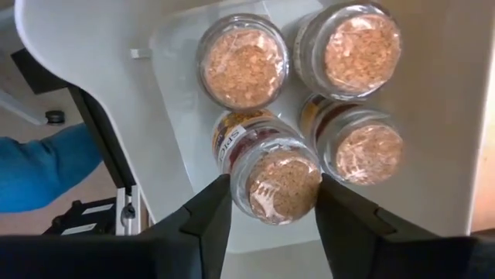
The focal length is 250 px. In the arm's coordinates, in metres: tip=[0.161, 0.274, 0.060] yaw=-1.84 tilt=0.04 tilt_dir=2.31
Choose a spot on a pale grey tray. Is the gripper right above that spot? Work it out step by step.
Pale grey tray: pixel (116, 85)
Going straight down, the gripper lands at: (272, 182)
Gap right in the image ≈ -0.072 m
Gap up in the image ≈ 0.038 m
Image right, in the arm's axes = (cos(yaw), sin(yaw)) = (cos(-1.84), sin(-1.84)) = (-0.266, -0.964)
Image up, in the arm's axes = (-sin(yaw), cos(yaw)) = (0.964, -0.266)
Move = gap right · image right + gap up · image up = -0.072 · (-0.266, -0.964) + 0.038 · (0.964, -0.266) = (0.056, 0.059) m
New position = tip + move = (0.161, 0.274) + (0.056, 0.059) = (0.217, 0.333) m
Length of the move = √(0.056² + 0.059²) = 0.081 m
Lined up (within 0.02 m)? 0.081 ≥ 0.02, so no
